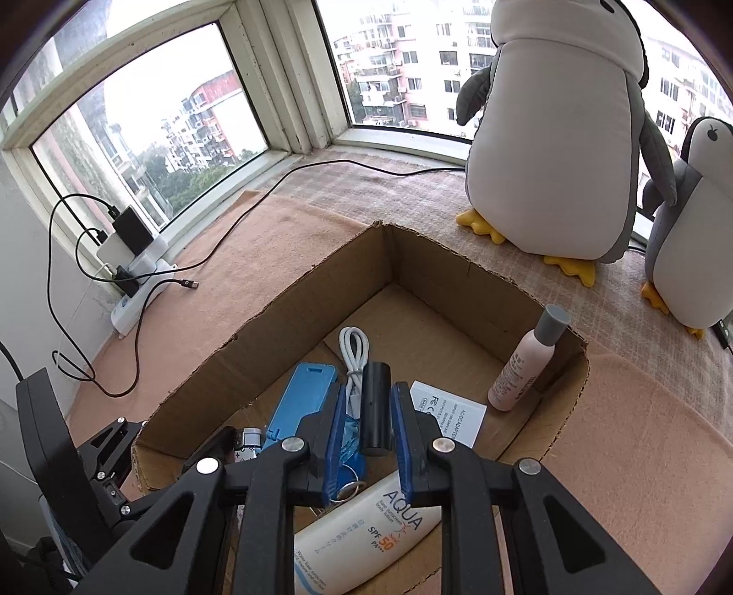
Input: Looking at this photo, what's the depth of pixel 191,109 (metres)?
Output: 0.303
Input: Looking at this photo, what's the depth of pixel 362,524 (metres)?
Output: 0.122
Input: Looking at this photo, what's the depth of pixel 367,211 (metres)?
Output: 0.316
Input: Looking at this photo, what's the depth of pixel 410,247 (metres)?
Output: 0.195
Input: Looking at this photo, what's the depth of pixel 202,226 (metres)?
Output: 0.389
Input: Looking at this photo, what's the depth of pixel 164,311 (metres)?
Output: 0.301
